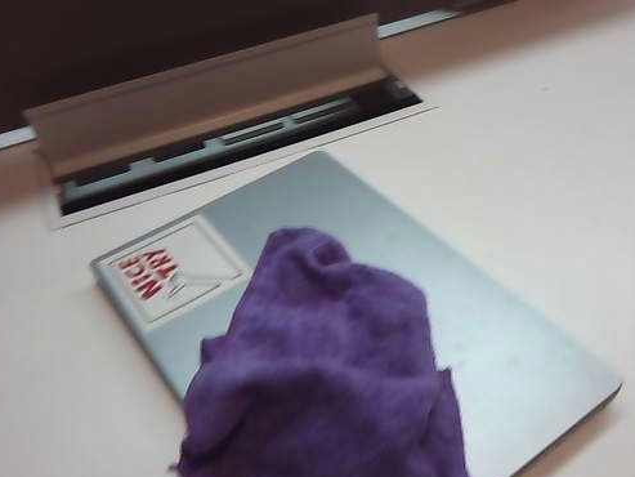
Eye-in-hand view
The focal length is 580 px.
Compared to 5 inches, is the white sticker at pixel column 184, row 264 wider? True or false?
false
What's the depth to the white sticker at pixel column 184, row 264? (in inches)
about 17.9 inches
